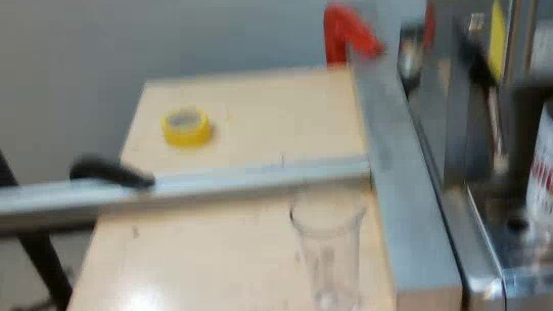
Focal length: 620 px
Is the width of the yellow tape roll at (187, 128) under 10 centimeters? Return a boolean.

true

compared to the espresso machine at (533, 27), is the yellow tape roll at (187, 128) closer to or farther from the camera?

farther

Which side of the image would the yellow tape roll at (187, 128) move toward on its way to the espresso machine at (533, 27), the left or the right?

right

